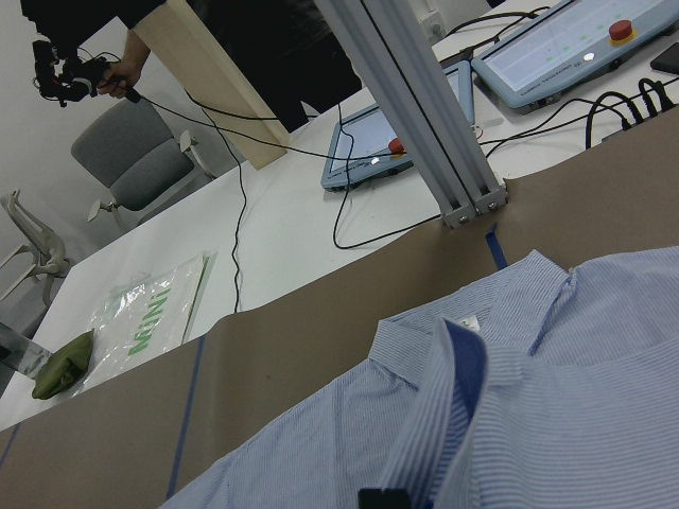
the spot at pixel (x=633, y=469) depth from viewpoint - 299mm
depth at the spot at pixel (x=257, y=126) - 1120mm
the spot at pixel (x=268, y=467) distance from viewpoint - 463mm
the spot at pixel (x=540, y=349) camera depth - 393mm
